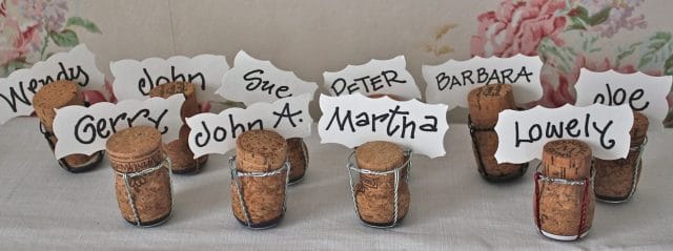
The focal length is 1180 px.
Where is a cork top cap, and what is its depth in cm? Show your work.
Position in the image: (134, 143)
Opposite edges: (105, 148), (160, 138)
Size in pixels = √((160 − 105)² + (148 − 138)²) = 56 px
True size ≈ 2.9 cm
Depth = focal length × true size ÷ size in pixels = 1180 × 2.9 ÷ 56 = 61.1 cm
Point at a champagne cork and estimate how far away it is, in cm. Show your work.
Position in the image: (140, 187)
Opposite edges: (130, 127), (150, 225)
Size in pixels = √((150 − 130)² + (225 − 127)²) = 100 px
True size ≈ 5.3 cm
Depth = focal length × true size ÷ size in pixels = 1180 × 5.3 ÷ 100 = 62.5 cm
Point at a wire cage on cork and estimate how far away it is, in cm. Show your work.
Position in the image: (391, 196)
Opposite edges: (353, 150), (401, 221)
Size in pixels = √((401 − 353)² + (221 − 150)²) = 86 px
True size ≈ 4.5 cm
Depth = focal length × true size ÷ size in pixels = 1180 × 4.5 ÷ 86 = 61.7 cm
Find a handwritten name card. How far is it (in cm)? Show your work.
Position in the image: (563, 126)
Opposite edges: (497, 134), (631, 125)
Size in pixels = √((631 − 497)² + (134 − 125)²) = 134 px
True size ≈ 6.9 cm
Depth = focal length × true size ÷ size in pixels = 1180 × 6.9 ÷ 134 = 60.8 cm
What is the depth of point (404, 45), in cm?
73.9
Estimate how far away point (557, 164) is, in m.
0.595
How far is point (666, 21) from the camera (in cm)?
71.5
